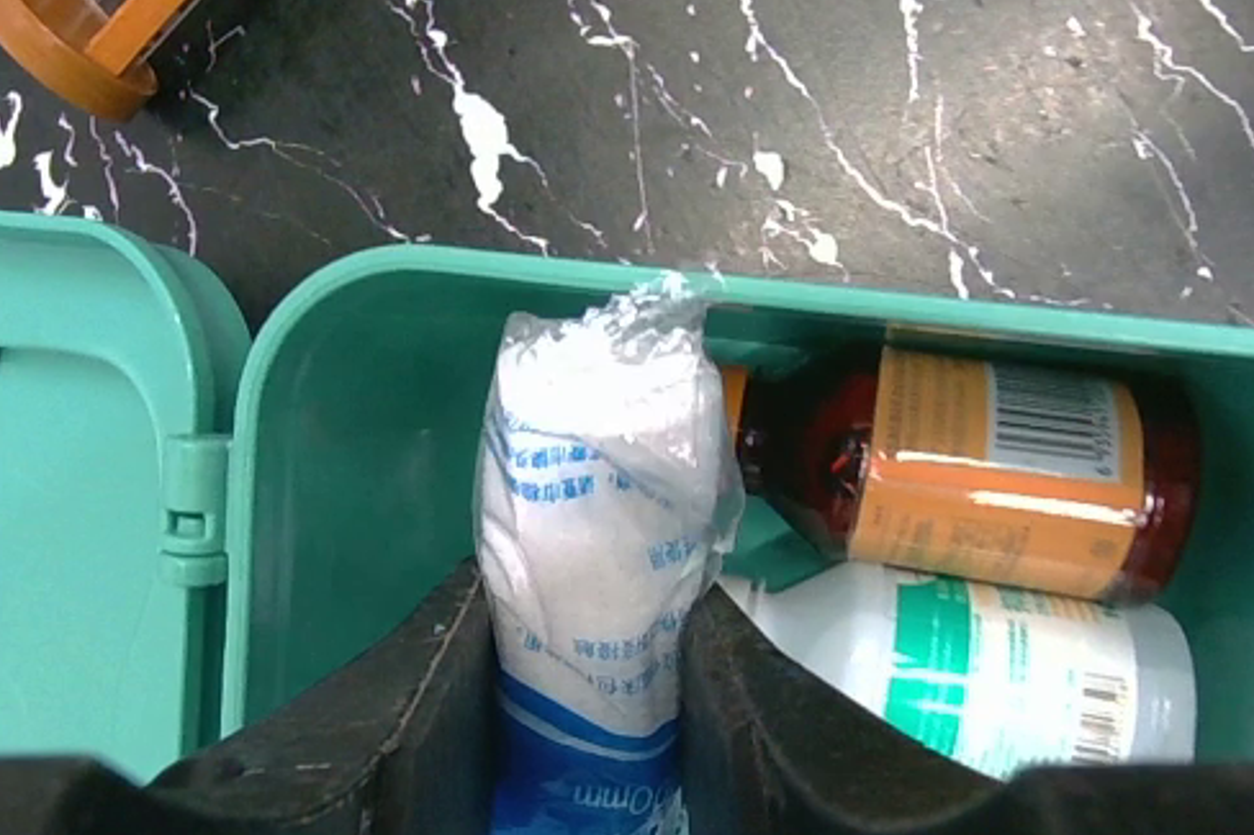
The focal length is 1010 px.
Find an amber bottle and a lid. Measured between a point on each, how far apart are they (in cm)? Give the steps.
Amber bottle: at (1049, 481), depth ≈ 17.9 cm
Lid: at (16, 381), depth ≈ 18.0 cm
Gap in the image plane ≈ 18.6 cm
Depth gap = 18.0 − 17.9 = 0.1 cm
Distance = √(gap in the image plane² + depth gap²) = √(18.6² + 0.1²) = 18.6 cm
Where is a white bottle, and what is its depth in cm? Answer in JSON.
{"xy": [1006, 676], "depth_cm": 18.7}
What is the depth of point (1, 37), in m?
0.219
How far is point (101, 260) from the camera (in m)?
0.144
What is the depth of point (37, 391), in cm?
17.7
